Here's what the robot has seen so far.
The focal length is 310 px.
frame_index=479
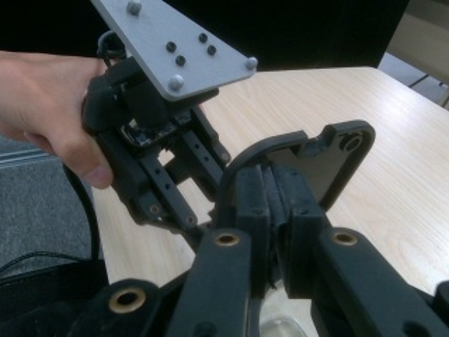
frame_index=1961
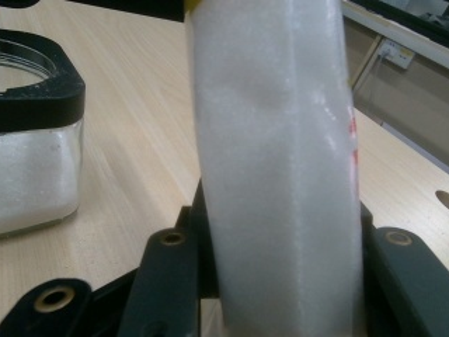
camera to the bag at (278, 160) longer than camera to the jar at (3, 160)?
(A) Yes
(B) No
B
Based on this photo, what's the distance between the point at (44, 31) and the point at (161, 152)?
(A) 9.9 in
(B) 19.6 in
A
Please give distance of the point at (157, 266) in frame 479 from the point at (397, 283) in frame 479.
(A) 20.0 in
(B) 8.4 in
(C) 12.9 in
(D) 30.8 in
B
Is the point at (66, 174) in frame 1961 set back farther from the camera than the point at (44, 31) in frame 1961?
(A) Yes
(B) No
B
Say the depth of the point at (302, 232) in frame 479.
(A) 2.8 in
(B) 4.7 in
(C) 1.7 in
A
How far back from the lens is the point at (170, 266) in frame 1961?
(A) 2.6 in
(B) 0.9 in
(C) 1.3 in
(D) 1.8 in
A
